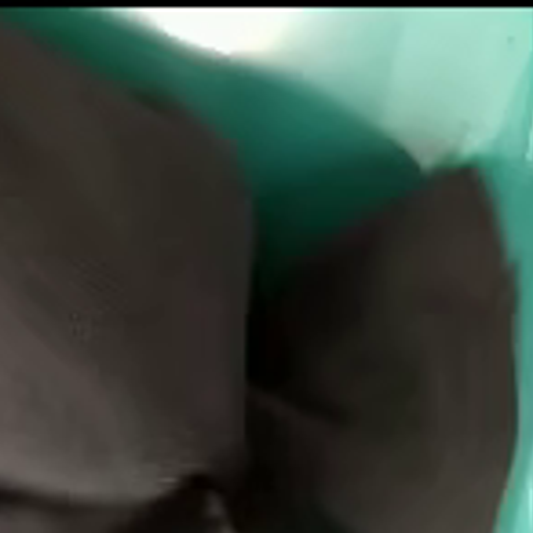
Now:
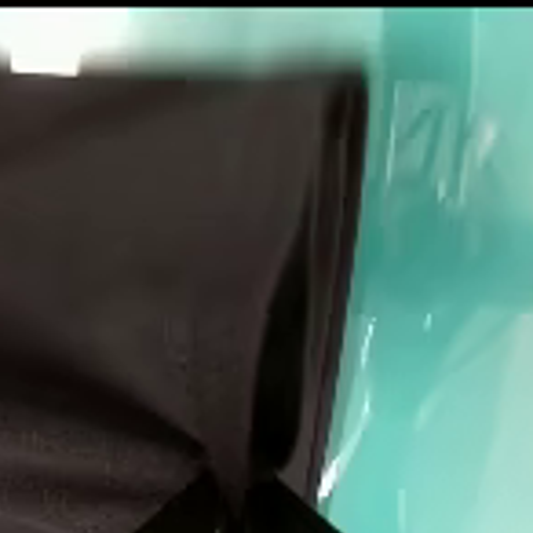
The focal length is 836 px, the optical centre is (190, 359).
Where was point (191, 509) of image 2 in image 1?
on the gripper
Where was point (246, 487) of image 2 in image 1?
on the gripper
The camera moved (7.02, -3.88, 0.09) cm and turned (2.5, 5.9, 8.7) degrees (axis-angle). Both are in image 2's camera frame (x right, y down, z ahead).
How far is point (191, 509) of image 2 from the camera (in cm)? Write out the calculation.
Match in image 1: it moves with the camera, so can't triangulate
Depth ≈ 14.0 cm
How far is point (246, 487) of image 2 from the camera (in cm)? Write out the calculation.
Match in image 1: it moves with the camera, so can't triangulate
Depth ≈ 15.3 cm
